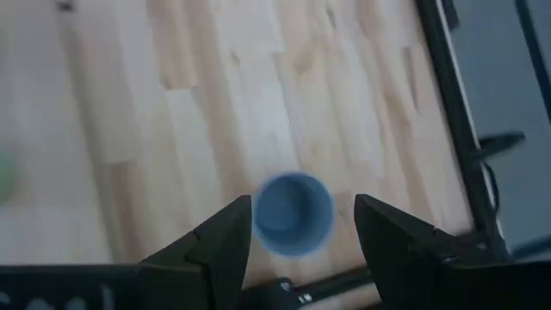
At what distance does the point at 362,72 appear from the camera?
0.416 m

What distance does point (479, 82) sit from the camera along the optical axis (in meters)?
1.227

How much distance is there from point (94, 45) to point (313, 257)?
1.317ft

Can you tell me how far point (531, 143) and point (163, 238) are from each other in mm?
1577

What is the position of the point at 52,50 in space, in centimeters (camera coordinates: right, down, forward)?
(-28.0, -13.2, 34.7)

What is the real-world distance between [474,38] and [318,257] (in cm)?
136.2

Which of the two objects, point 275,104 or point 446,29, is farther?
point 446,29

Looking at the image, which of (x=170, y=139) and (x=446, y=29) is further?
(x=446, y=29)

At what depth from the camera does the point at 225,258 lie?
2.90 inches

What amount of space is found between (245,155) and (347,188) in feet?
0.492

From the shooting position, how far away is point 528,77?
129.7 cm

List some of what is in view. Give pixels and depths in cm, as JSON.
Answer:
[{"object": "mug", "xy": [293, 214], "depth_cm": 37.9}]

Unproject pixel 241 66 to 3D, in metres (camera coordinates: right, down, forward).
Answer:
(-0.048, -0.124, 0.387)

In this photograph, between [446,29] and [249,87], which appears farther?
[446,29]

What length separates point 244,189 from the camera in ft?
1.226

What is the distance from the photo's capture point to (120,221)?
0.345 meters

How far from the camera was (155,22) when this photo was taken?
374 mm

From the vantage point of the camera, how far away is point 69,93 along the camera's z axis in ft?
1.139
